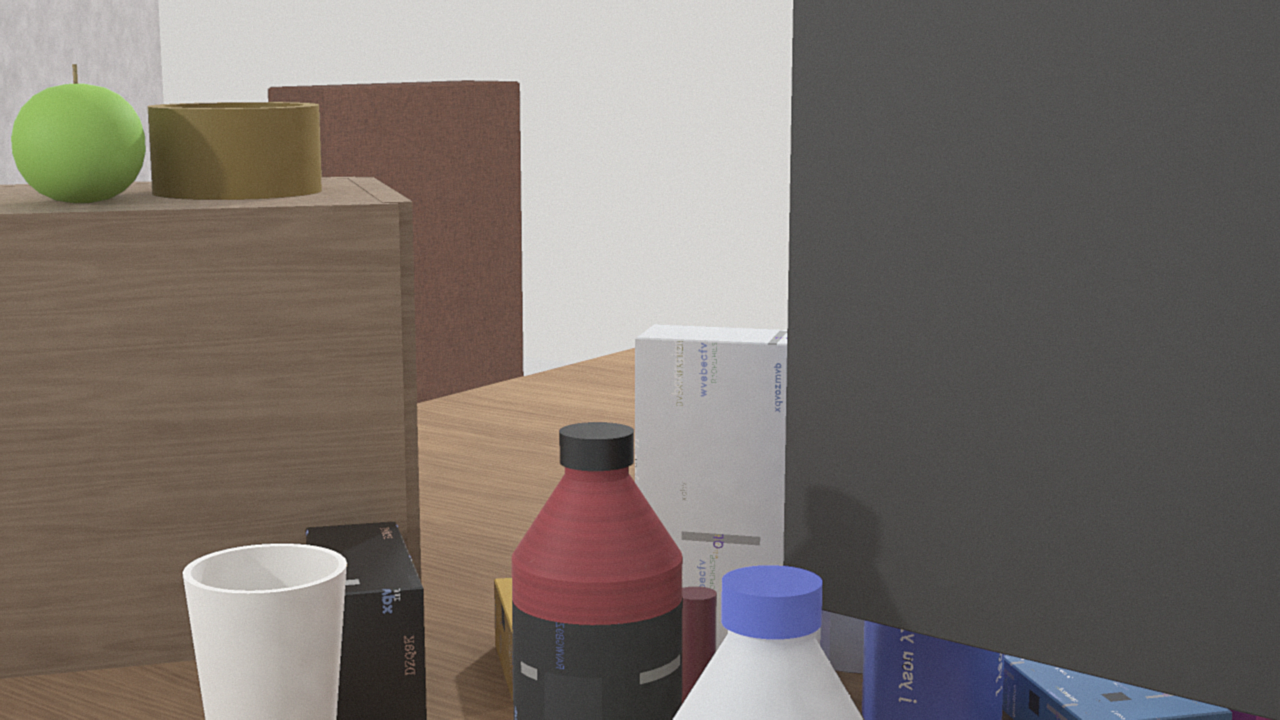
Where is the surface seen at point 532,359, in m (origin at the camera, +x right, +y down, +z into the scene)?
(-0.420, -0.002, 6.655)

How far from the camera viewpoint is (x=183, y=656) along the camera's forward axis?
901 mm

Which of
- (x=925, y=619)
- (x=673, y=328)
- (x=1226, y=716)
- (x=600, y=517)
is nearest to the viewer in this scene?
(x=600, y=517)

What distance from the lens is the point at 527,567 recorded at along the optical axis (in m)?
0.669

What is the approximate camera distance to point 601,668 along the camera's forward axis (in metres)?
0.662

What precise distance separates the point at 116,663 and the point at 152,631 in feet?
0.081

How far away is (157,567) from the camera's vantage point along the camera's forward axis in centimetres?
88.8

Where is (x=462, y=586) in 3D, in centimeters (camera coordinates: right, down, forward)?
(-10.7, 13.6, 102.3)

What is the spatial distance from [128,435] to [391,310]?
148 millimetres

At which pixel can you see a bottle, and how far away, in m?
(597, 593), 0.656 m

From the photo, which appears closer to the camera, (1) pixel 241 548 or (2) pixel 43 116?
(1) pixel 241 548

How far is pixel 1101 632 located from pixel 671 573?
169mm

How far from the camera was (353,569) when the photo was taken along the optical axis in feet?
2.728

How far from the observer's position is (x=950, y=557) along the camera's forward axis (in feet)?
2.299

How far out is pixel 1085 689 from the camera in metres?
0.791

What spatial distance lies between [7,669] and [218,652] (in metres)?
0.241

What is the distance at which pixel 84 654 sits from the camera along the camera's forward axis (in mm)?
886

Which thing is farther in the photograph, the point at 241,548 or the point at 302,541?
the point at 302,541
